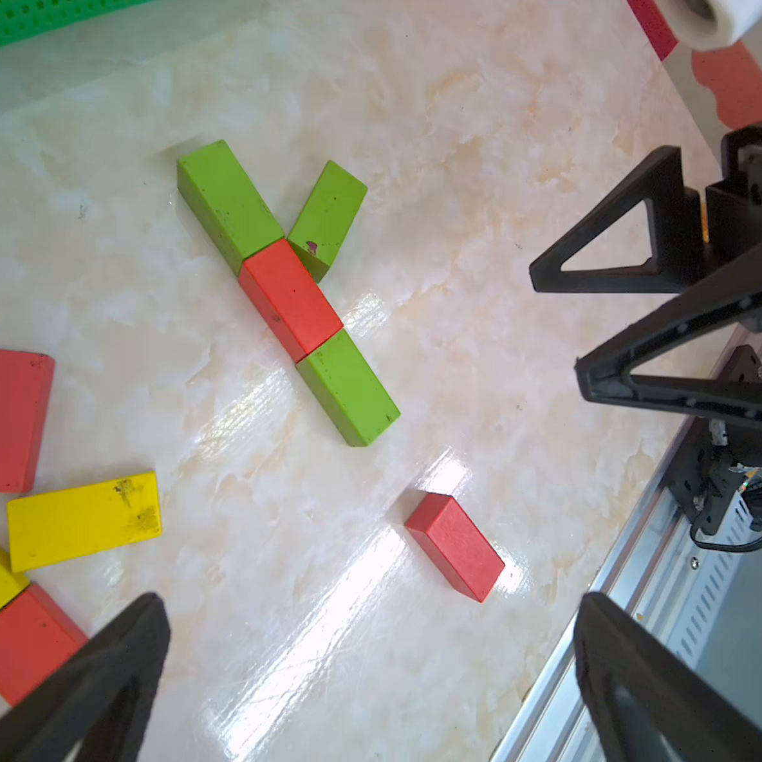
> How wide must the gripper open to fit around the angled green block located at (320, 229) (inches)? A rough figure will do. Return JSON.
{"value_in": 1}
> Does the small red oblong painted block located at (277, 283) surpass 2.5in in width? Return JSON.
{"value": false}
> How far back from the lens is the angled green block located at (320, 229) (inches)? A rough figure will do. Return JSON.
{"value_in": 10}
